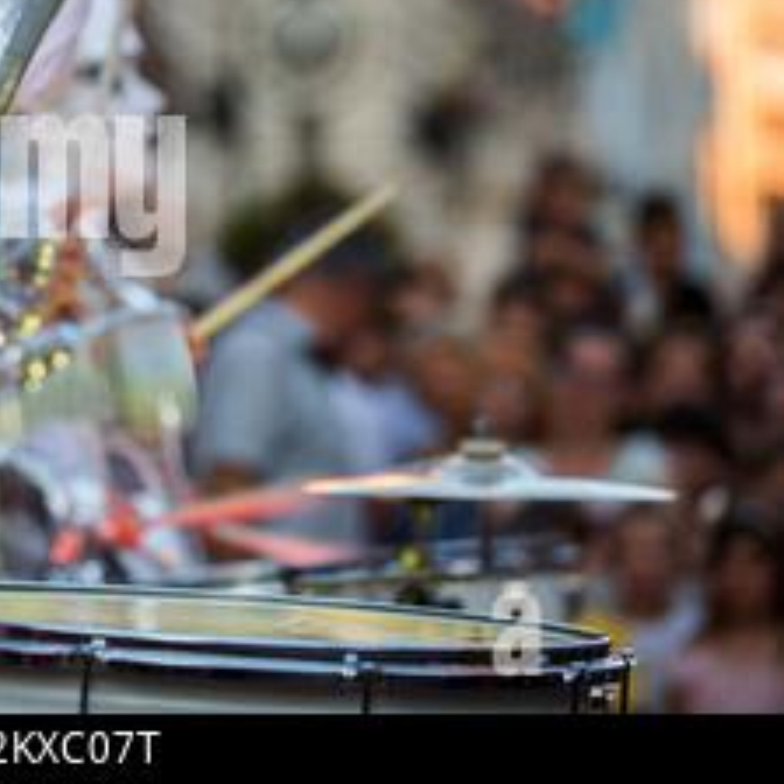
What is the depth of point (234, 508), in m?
8.023
